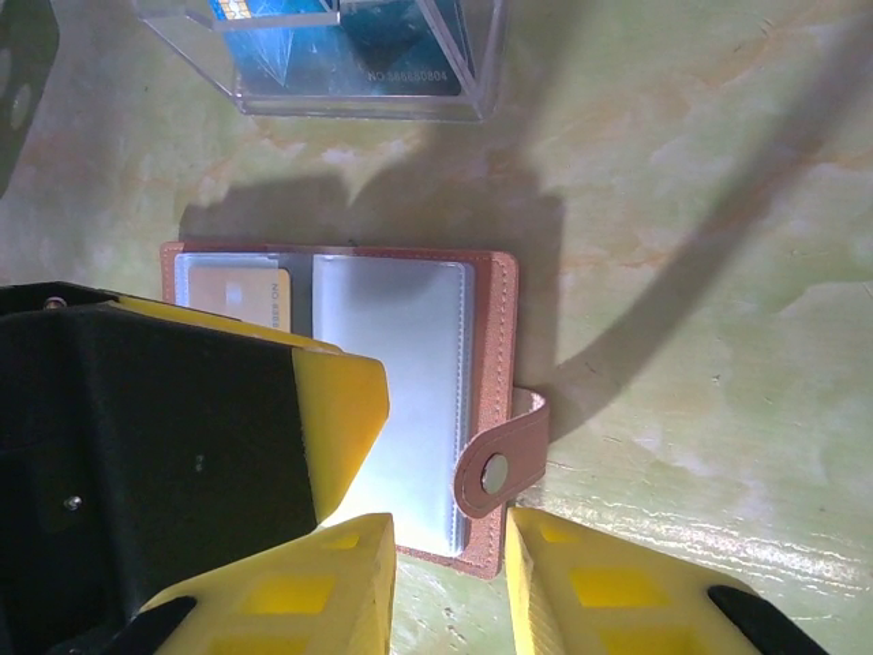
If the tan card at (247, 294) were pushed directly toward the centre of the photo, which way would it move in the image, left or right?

right

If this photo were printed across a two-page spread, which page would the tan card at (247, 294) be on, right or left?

left

